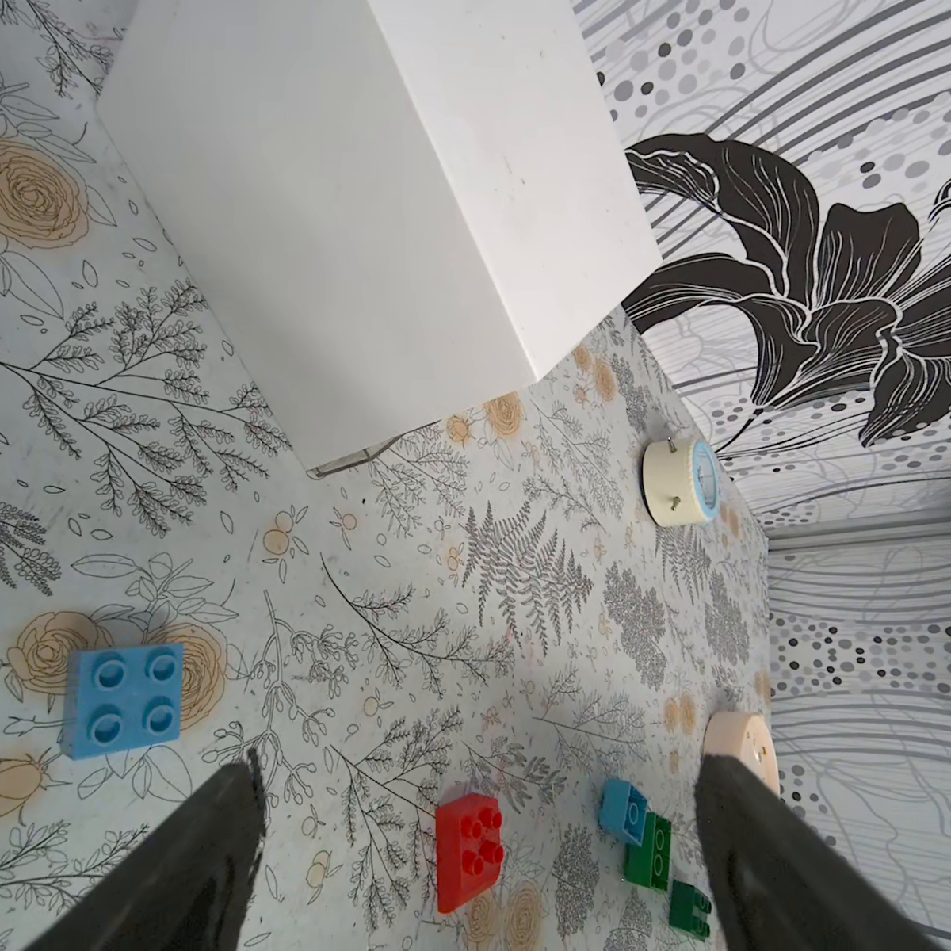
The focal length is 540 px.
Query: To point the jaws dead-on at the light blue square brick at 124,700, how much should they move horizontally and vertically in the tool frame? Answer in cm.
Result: left 11.9 / down 5.9
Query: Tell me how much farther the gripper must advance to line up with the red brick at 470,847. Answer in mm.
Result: 111
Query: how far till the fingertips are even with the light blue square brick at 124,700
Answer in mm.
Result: 70
